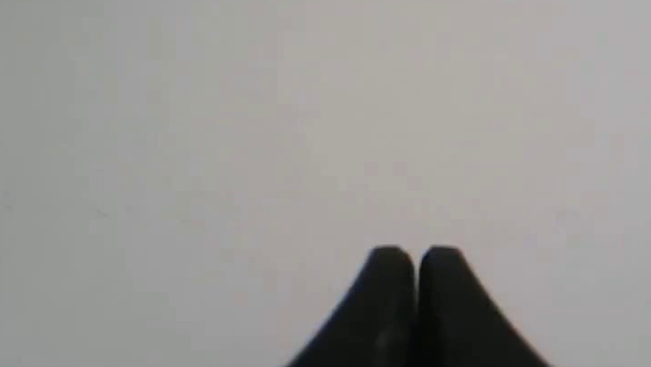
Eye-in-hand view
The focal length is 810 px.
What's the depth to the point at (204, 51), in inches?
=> 21.2
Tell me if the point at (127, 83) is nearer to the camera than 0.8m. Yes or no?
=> yes
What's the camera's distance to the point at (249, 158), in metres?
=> 0.444
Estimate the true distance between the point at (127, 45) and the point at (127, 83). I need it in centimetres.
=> 4.9
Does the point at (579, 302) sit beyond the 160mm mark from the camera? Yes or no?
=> yes
